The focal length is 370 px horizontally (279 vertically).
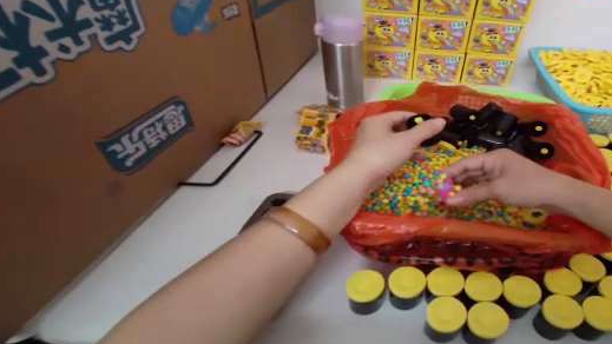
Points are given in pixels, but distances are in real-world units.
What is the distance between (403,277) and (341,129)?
229 mm

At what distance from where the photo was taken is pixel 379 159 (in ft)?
1.08

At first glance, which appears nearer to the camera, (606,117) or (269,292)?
(269,292)

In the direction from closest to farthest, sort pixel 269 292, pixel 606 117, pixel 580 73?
1. pixel 269 292
2. pixel 606 117
3. pixel 580 73

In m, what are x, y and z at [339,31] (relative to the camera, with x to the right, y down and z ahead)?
(0.045, -0.279, 0.540)

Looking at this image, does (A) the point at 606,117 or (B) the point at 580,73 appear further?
(B) the point at 580,73

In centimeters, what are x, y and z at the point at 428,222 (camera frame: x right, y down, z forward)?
(10.2, 5.8, 31.3)

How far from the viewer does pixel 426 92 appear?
53.3 centimetres

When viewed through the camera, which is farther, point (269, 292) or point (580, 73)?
point (580, 73)

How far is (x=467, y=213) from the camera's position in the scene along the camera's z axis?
40.9 centimetres

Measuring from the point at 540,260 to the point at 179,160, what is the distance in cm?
42.7

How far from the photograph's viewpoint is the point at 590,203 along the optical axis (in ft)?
0.85

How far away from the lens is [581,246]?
27.2 centimetres

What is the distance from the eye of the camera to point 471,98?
1.720ft

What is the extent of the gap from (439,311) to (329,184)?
15.7cm

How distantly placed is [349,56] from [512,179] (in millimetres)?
389

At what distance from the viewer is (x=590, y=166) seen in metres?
0.34

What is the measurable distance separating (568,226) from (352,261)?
20.7 cm

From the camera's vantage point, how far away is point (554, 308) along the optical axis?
281 millimetres

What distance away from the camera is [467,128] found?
0.50 m

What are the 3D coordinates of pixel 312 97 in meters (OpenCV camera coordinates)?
(0.011, -0.185, 0.710)

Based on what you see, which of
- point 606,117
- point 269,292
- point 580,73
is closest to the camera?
point 269,292

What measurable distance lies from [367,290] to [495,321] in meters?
0.11
